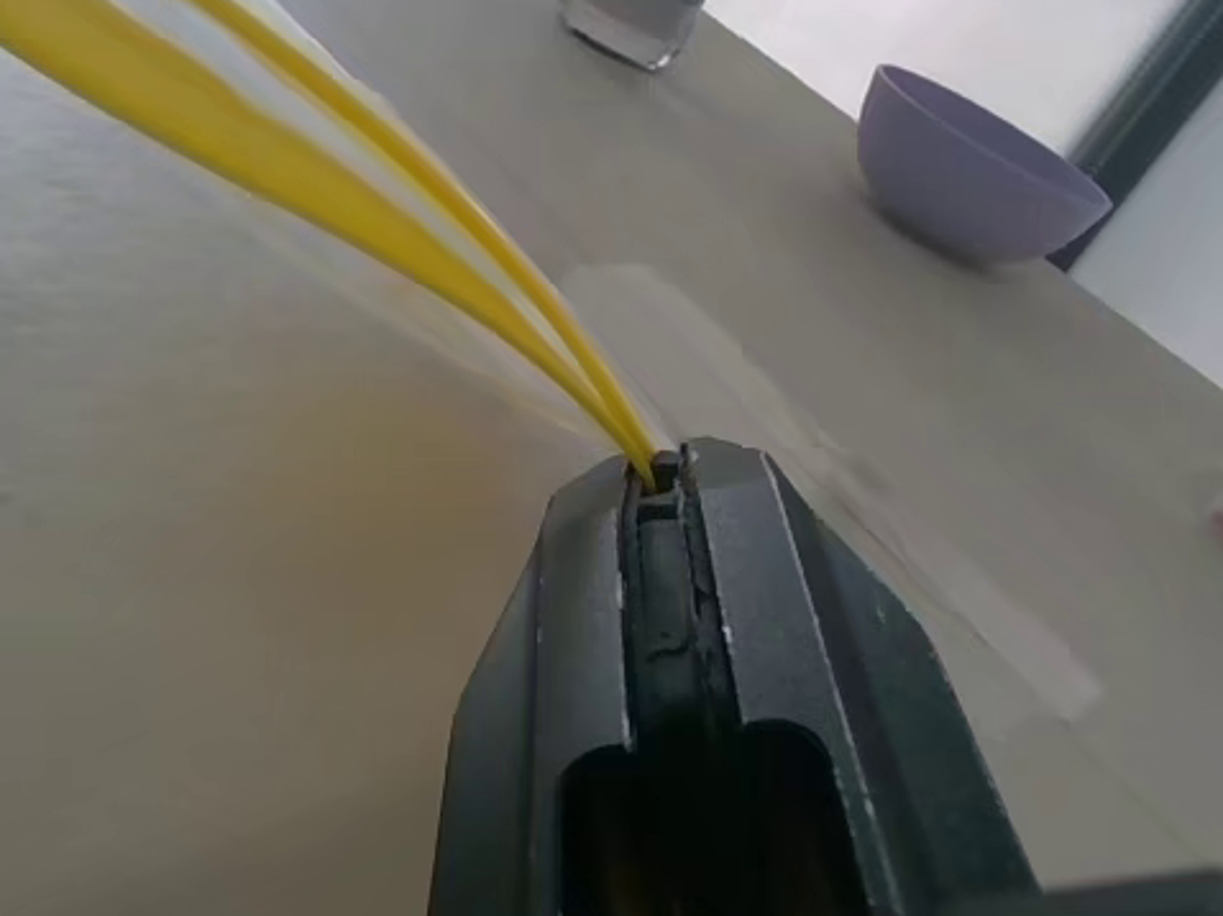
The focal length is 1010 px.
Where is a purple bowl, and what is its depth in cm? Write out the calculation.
Position in the image: (973, 188)
Edges: (861, 122), (1067, 240)
Size in the image = √((1067 − 861)² + (240 − 122)²) = 237 px
Actual size ≈ 11.7 cm
Distance from the camera = focal length × actual size / size in the image = 1010 × 11.7 / 237 = 49.9 cm
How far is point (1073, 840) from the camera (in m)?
0.207
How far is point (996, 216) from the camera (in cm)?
48.7
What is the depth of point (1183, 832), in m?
0.229
